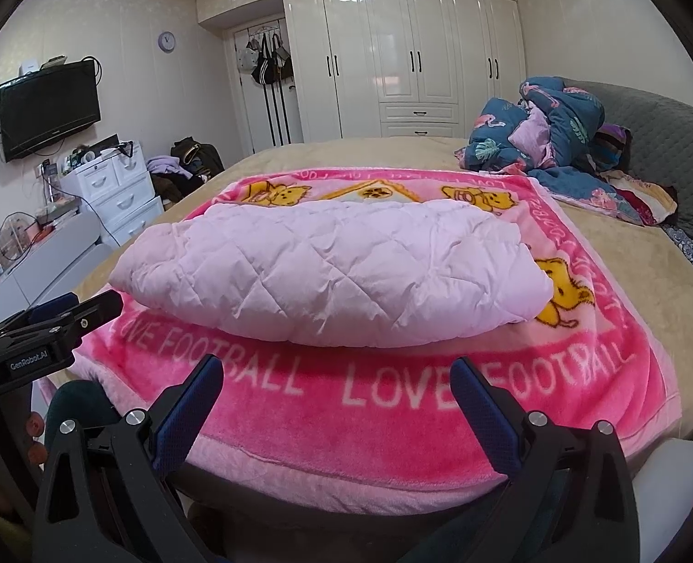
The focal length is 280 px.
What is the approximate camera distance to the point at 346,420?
0.248 meters

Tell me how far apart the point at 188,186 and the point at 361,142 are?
3.999 feet

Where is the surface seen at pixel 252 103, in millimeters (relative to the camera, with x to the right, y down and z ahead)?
(-1178, -2278, 2912)

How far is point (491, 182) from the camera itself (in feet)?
2.593

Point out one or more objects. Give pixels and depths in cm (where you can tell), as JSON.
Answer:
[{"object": "wall television", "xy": [48, 110]}, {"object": "pale pink quilted garment", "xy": [330, 277], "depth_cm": 28.5}, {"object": "crumpled blue flamingo-print quilt", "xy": [564, 135]}, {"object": "white wardrobe", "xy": [412, 57], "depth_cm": 199.9}, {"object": "grey headboard", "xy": [669, 140]}]

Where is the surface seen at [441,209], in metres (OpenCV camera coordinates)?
(0.151, -0.114, 0.417)

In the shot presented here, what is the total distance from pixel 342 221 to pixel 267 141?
3520 millimetres

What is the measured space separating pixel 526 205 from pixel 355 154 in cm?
91.7

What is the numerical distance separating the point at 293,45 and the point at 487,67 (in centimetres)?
193.1

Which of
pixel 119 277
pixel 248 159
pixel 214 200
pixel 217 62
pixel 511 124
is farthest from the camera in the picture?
pixel 217 62

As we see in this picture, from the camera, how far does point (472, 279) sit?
0.812 feet

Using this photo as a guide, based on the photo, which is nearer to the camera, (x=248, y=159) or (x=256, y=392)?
(x=256, y=392)

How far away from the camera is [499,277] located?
9.40 inches

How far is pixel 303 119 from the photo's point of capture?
2507 mm

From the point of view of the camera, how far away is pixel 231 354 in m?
0.322

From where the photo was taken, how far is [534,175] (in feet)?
2.577

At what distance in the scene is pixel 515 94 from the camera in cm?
201.1

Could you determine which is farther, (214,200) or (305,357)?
(214,200)
